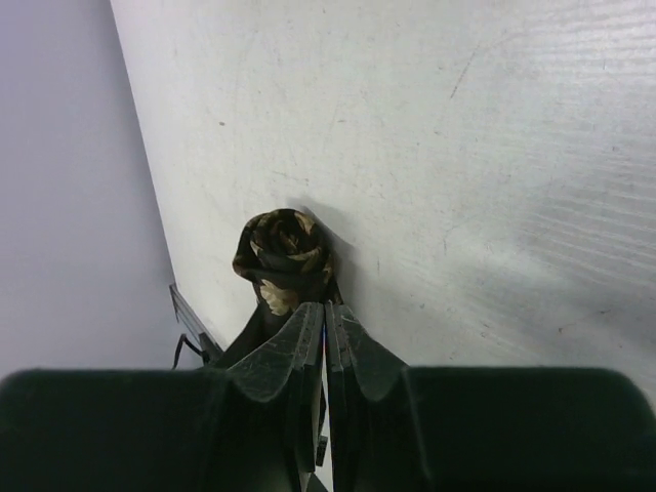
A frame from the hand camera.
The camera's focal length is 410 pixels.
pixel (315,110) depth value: 24.1 cm.
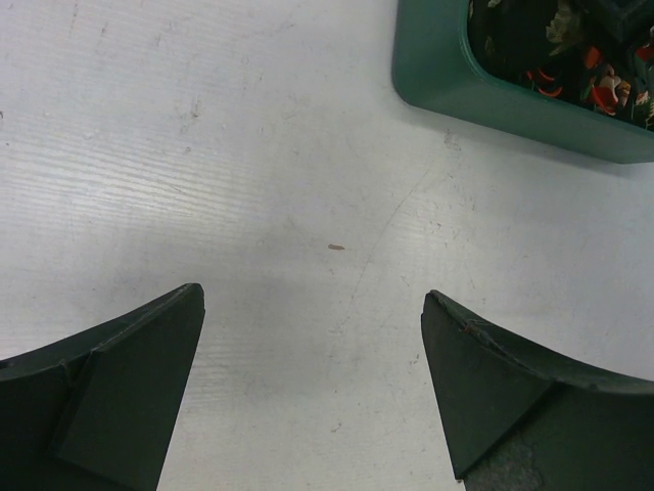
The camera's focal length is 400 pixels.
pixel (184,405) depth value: 24.6 cm.
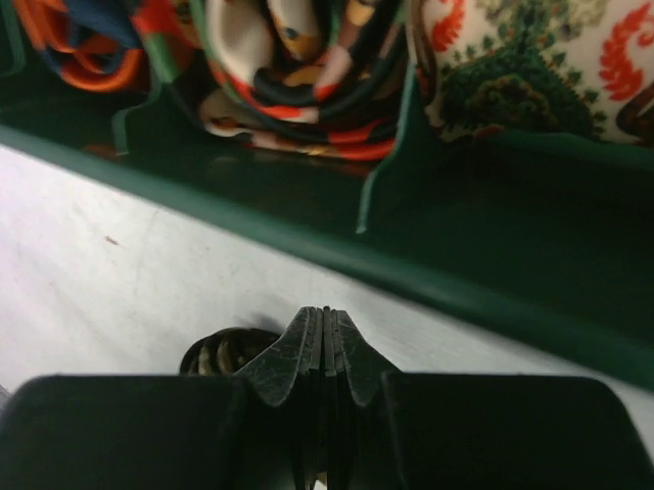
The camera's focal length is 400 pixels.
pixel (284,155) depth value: 9.2 cm.
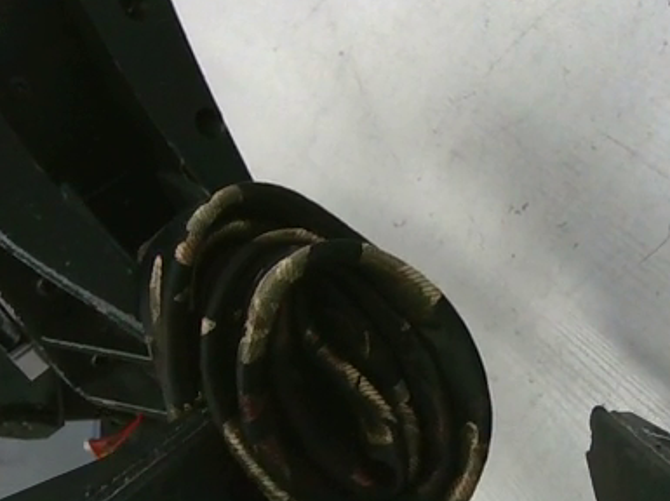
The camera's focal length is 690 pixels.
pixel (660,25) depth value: 28.3 cm.
